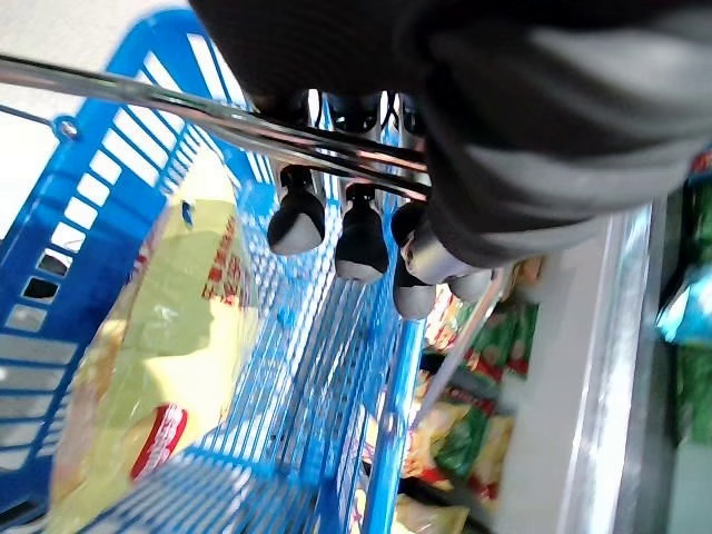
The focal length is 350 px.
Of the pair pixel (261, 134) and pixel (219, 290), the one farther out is pixel (219, 290).
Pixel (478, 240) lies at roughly 0.074 m from the camera.
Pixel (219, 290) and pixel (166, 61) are 0.186 m apart.
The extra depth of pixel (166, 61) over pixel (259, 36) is 0.195 m.
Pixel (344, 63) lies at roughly 0.065 m from the camera.
